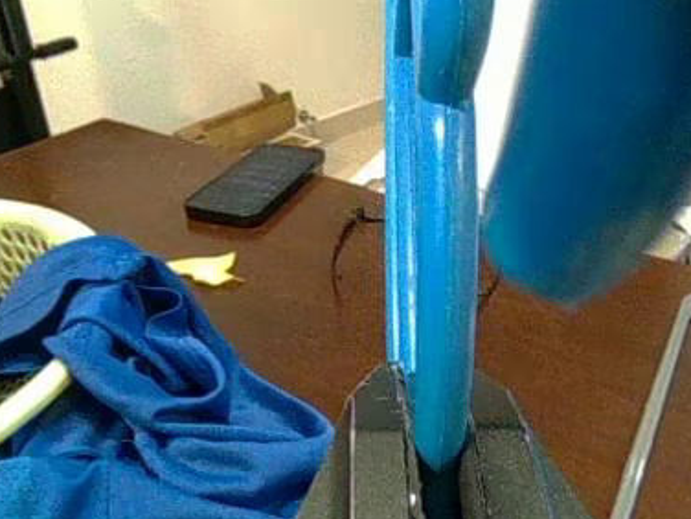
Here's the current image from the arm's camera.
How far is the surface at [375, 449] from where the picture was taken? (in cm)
7.9 cm
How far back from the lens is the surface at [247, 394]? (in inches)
15.6 in
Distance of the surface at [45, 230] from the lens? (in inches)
17.2 in
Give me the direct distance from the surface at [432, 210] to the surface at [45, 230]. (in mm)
406 mm
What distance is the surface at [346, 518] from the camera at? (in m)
0.074 m
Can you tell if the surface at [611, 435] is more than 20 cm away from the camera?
yes
